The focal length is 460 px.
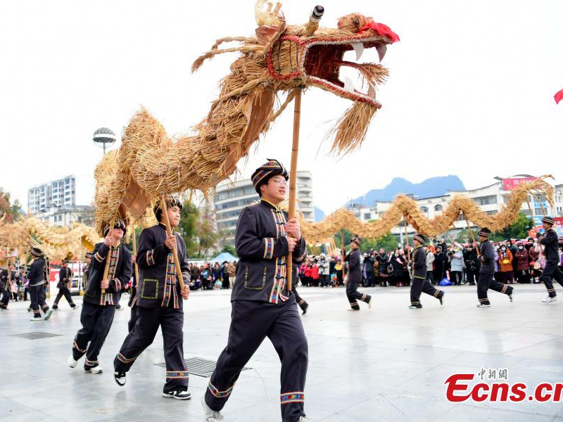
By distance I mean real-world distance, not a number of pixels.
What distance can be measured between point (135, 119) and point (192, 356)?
3.19 m

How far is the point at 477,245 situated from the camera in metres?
15.0

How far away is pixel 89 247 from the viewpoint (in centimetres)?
1403

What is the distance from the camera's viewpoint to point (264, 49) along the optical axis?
133 inches

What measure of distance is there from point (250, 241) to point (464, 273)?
18304 millimetres

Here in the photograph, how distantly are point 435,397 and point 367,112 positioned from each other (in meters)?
2.43

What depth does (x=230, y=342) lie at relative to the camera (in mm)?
3366

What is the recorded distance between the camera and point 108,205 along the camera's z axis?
5136mm

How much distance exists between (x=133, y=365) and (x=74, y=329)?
4480 millimetres

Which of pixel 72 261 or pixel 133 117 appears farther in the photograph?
pixel 72 261

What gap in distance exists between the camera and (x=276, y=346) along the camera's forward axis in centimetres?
332

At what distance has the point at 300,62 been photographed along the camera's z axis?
3.30 metres

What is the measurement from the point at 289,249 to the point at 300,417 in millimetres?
1130

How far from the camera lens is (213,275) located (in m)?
26.1

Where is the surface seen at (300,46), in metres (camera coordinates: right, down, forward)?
(0.13, -1.17, 3.31)

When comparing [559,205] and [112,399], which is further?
[559,205]

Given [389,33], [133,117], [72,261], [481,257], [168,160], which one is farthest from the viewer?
[72,261]

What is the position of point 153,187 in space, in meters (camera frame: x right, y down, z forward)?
(-1.10, -0.20, 3.93)

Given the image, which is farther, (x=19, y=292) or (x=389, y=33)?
(x=19, y=292)

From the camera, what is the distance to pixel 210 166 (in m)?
3.57

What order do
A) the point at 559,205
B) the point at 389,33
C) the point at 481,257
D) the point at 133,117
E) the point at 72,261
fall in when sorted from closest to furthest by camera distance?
the point at 389,33 < the point at 133,117 < the point at 481,257 < the point at 72,261 < the point at 559,205

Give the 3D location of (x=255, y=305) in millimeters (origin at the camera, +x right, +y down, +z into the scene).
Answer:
(-184, 675, 3309)

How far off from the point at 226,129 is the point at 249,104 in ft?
0.85
